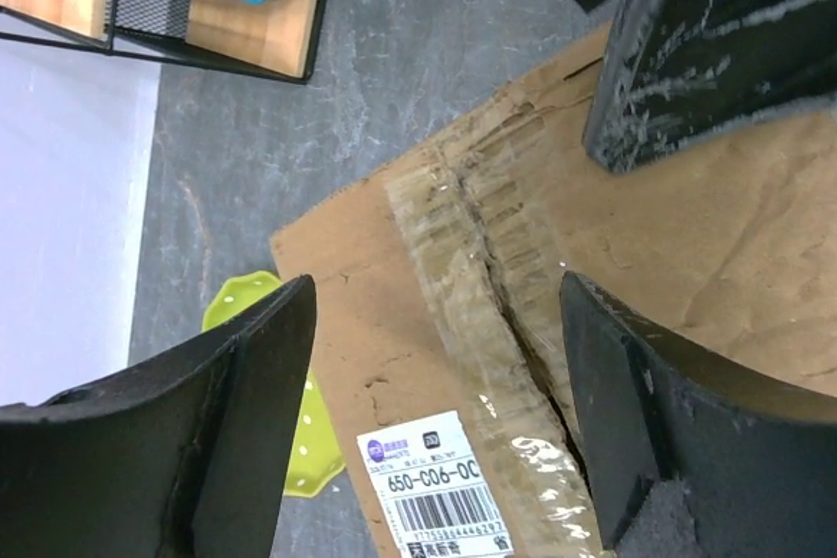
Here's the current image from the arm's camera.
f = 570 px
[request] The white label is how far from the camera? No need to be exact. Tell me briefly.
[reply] Estimated at 19 centimetres.
